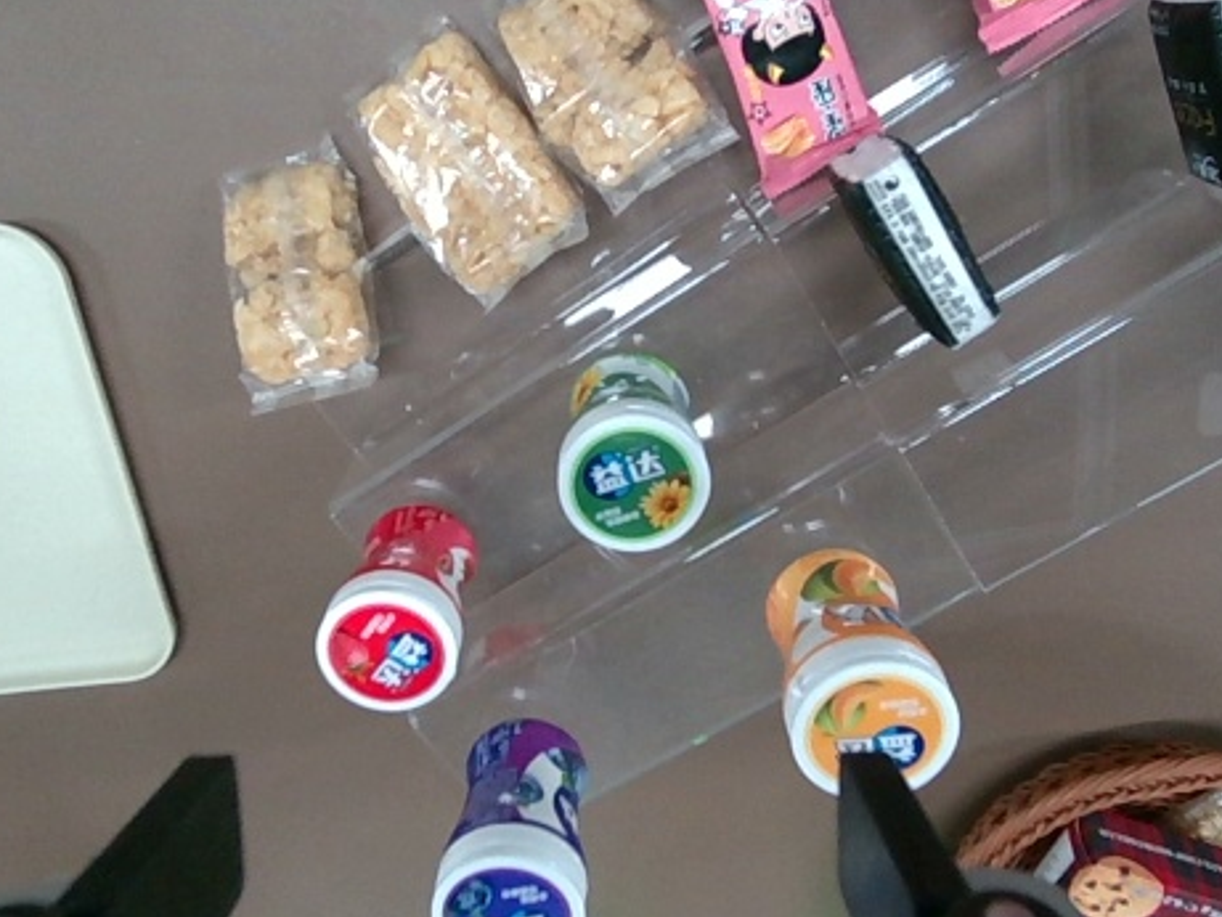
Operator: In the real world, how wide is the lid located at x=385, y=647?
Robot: 5.3 cm
